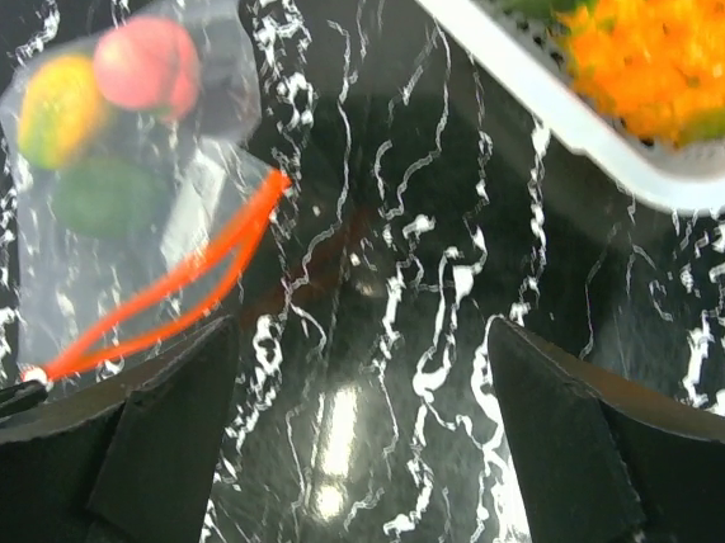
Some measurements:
The bag at <144, 203> doesn't move. Which way, right or left, does the white slotted basket at <711, 176> need to travel in the image to reach it?
[A] left
[B] right
Answer: [A] left
Given that the orange pineapple won't move, must the bag at <144, 203> go left or right to reach it?
[A] left
[B] right
Answer: [B] right
As seen in the frame, should the orange pineapple be carried up or down to reach the white slotted basket at <711, 176>?
[A] up
[B] down
Answer: [B] down
